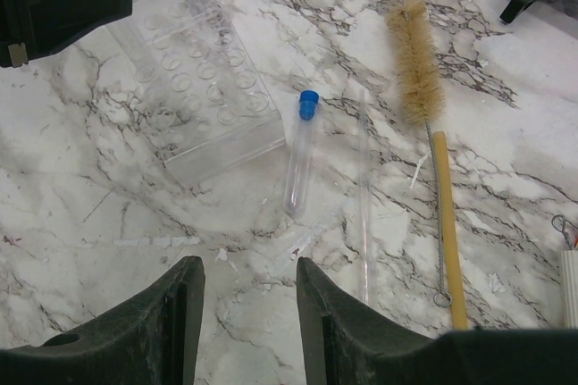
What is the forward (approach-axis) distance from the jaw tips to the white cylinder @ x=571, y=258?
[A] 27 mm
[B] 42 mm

[A]

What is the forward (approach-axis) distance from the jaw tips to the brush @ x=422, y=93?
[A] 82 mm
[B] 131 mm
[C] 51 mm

[B]

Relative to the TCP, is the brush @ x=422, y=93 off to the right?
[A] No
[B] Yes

[B]

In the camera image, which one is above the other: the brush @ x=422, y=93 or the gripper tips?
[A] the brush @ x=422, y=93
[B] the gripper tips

[A]

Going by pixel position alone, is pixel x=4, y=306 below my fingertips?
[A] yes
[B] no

[A]

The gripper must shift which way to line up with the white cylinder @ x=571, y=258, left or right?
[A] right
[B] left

[A]

